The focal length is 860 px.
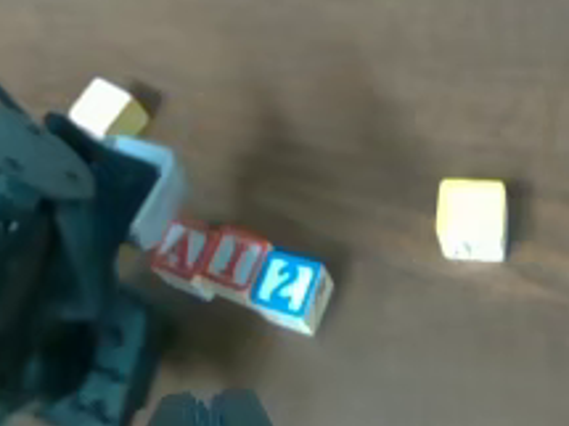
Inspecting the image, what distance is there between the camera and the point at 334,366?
44.2 cm

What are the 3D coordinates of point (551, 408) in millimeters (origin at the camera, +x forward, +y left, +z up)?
(410, -119, -87)

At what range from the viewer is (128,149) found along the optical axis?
1.188 ft

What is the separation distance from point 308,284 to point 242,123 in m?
0.128

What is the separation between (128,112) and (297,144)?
0.342 ft

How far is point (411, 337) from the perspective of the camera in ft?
1.439

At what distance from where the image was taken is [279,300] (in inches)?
16.91

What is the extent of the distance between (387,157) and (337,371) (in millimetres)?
121

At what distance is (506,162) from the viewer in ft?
1.515

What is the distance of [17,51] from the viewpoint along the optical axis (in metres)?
0.587

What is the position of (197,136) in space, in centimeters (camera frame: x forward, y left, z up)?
(51.9, 5.4, 4.7)

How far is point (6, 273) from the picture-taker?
0.277m

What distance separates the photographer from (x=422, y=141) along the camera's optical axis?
0.479m

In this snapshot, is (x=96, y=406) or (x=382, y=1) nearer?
(x=96, y=406)

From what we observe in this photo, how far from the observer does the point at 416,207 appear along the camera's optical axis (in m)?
0.465

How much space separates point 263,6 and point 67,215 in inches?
12.10

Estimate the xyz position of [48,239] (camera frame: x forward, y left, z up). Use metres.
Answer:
(0.278, 0.078, -0.009)

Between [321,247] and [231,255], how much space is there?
0.053m

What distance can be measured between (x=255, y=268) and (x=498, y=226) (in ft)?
0.390
